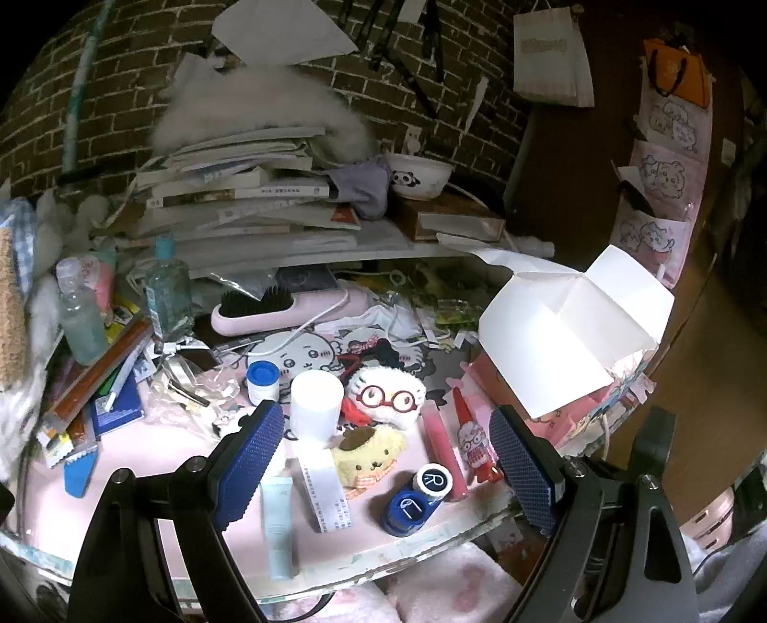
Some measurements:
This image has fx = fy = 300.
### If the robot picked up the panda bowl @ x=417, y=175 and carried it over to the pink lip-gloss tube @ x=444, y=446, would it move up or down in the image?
down

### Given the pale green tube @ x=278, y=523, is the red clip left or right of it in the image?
right

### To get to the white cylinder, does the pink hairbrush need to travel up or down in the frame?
down

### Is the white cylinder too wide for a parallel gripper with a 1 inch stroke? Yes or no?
yes

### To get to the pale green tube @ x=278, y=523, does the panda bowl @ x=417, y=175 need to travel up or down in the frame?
down

